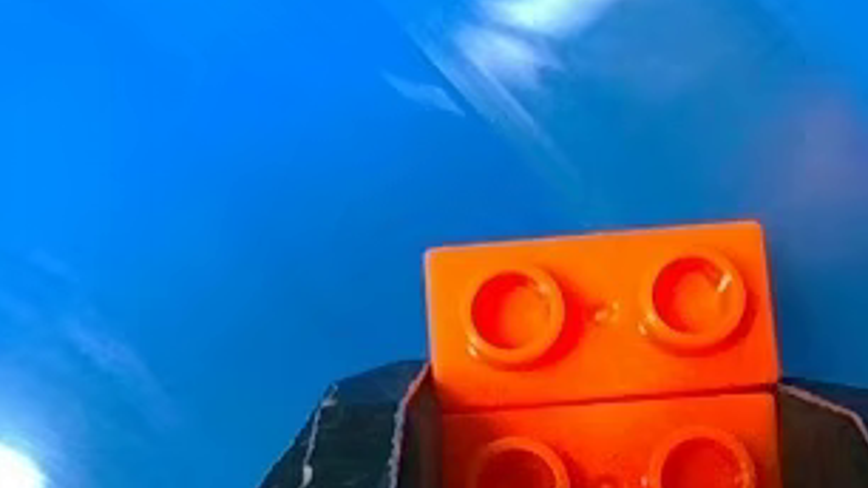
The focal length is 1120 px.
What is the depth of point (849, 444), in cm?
8.5
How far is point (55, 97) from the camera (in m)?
0.132
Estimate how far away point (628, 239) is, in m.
0.106
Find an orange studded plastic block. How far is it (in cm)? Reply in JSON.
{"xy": [619, 313], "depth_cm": 10.5}
